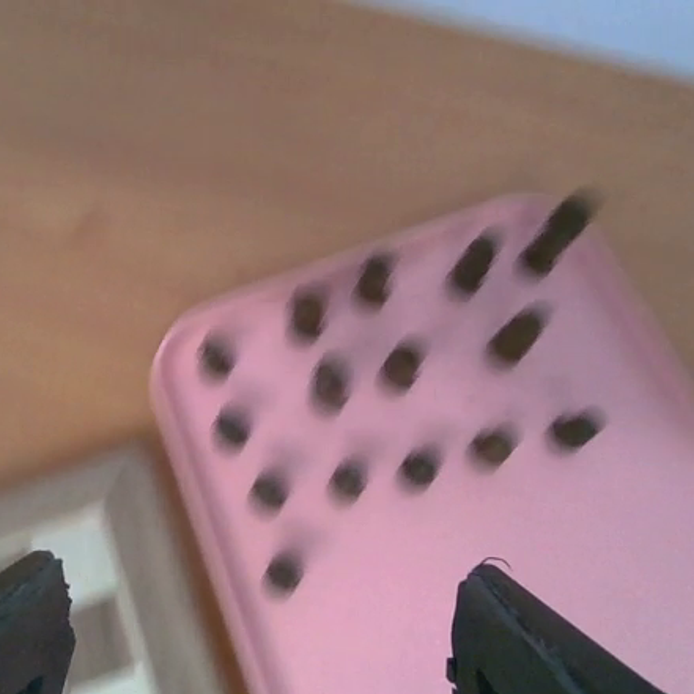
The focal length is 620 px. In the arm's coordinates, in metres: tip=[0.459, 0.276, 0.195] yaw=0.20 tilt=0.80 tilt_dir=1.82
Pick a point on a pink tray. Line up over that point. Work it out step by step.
Pink tray: at (631, 531)
Going straight down, the gripper lands at: (291, 598)
Offset right in the picture ≈ 0.146 m
Offset up in the picture ≈ 0.027 m
Picture right, in the arm's axes = (cos(yaw), sin(yaw)) = (cos(0.20), sin(0.20)) = (0.980, 0.199)
Picture up, in the arm's axes = (-sin(yaw), cos(yaw)) = (-0.199, 0.980)
Move = offset right * picture right + offset up * picture up = 0.146 * (0.980, 0.199) + 0.027 * (-0.199, 0.980) = (0.138, 0.056) m
New position = tip + move = (0.459, 0.276) + (0.138, 0.056) = (0.597, 0.332) m
Length of the move = sqrt(0.138^2 + 0.056^2) = 0.149 m
Lined up before moving (within 0.02 m)? 0.149 >= 0.02, so no
